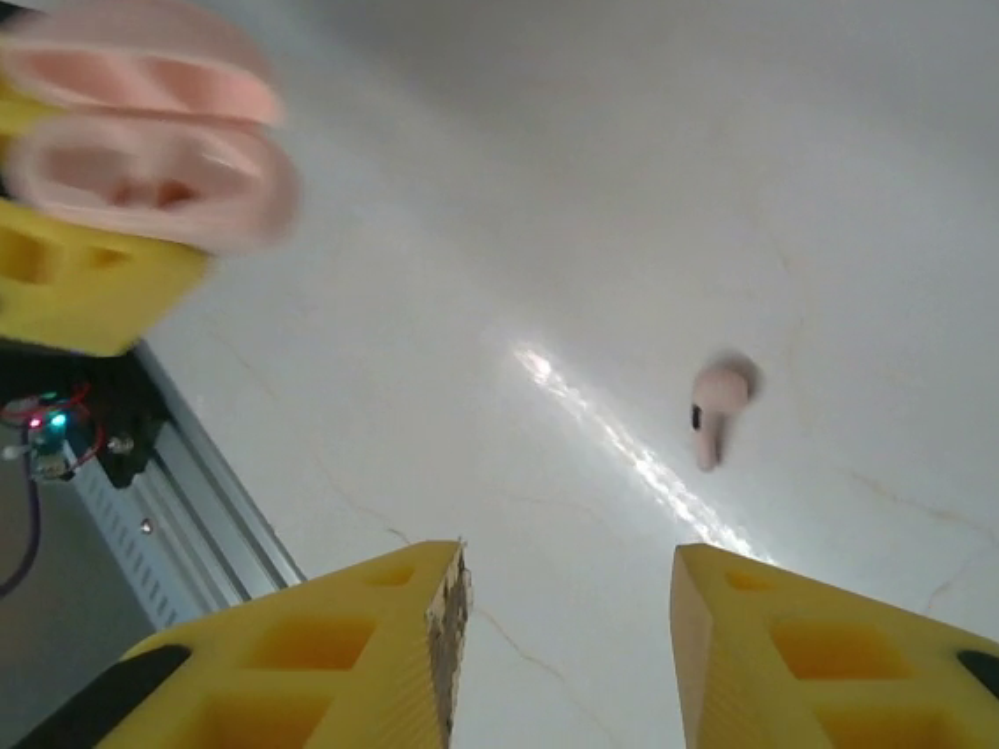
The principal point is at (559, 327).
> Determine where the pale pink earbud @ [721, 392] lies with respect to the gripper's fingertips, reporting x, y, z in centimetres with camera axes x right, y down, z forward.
(4.8, -1.4, 11.7)
